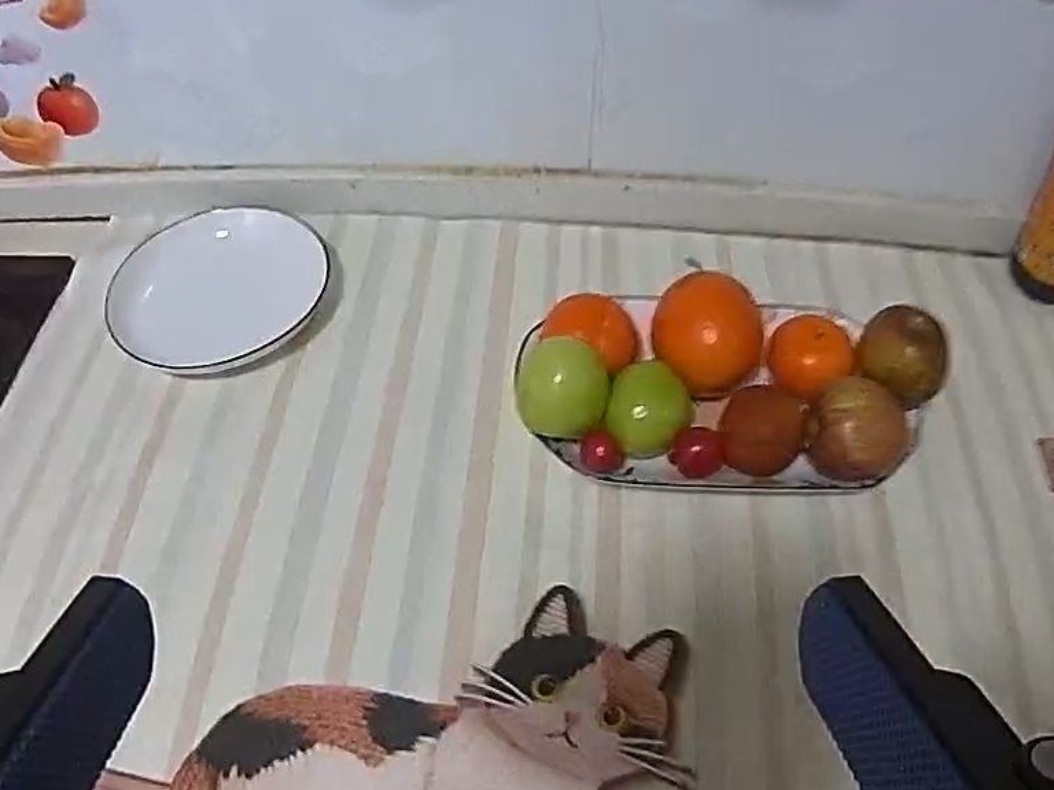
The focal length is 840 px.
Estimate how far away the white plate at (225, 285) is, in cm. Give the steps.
Real size: about 17.6 cm
Edge pixels: (116, 341), (320, 239)
Size in the image = sqrt((320 - 116)^2 + (341 - 239)^2) = 228 px
Depth = focal length * real size / size in the image = 840 * 17.6 / 228 = 64.8 cm
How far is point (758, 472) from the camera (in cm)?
48.5
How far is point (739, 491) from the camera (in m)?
0.505
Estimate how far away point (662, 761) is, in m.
0.394
